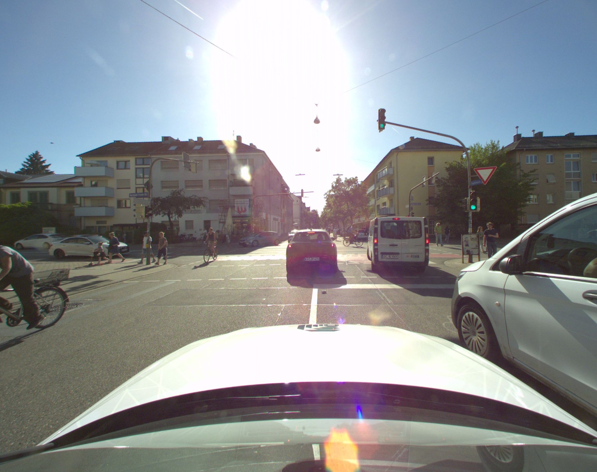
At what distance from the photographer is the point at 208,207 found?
36528 millimetres

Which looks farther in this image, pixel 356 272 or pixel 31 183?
pixel 31 183

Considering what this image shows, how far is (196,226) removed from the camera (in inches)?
1446

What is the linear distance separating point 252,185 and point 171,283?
91.4 ft

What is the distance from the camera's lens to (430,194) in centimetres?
3389

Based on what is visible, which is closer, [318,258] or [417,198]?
[318,258]

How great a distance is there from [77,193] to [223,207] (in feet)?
67.7

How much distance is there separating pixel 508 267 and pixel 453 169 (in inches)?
1239

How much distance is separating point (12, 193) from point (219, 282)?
1972 inches

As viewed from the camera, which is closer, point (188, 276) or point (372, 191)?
point (188, 276)

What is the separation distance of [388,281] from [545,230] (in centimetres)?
554

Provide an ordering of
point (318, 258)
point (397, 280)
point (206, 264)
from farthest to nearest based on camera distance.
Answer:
point (206, 264), point (318, 258), point (397, 280)

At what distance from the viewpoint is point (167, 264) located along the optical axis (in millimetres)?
12870

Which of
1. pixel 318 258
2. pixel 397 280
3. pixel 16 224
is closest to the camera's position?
pixel 397 280

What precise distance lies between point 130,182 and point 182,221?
30.8 ft

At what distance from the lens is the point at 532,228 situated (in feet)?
7.17

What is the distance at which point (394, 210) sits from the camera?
114ft

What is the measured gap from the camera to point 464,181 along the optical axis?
87.9 ft

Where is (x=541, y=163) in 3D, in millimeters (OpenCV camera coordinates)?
(33431, -9849, 32415)

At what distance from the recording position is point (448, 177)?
33.5m

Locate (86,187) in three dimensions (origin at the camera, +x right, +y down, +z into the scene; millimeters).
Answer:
(-30005, -6915, 38055)

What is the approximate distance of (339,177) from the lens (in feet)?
146

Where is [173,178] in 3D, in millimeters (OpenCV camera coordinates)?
(-17421, -8039, 36830)
